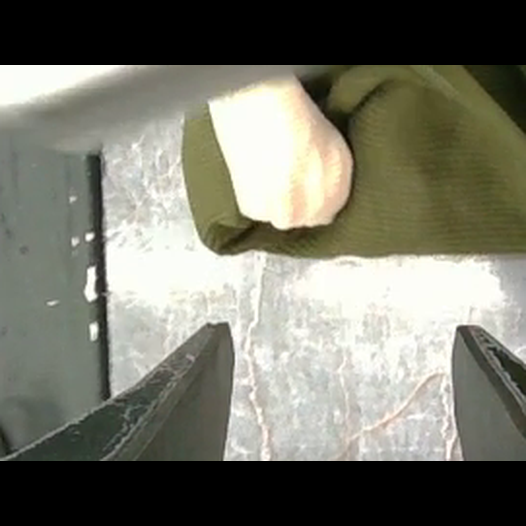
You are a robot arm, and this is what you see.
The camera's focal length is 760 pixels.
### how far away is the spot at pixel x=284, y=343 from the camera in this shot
around 9.9 inches

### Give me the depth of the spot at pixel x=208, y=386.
around 5.0 inches

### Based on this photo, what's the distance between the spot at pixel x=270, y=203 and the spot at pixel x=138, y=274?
around 3.9 inches

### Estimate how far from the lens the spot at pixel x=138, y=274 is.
around 11.2 inches

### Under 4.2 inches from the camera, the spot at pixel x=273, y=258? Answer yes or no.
no

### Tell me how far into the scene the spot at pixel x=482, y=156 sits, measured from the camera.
around 7.4 inches

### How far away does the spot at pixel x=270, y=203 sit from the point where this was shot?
around 7.8 inches

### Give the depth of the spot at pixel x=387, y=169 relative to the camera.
around 7.9 inches

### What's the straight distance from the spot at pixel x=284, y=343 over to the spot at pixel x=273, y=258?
around 1.1 inches

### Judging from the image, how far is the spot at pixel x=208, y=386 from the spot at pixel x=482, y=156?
around 4.0 inches

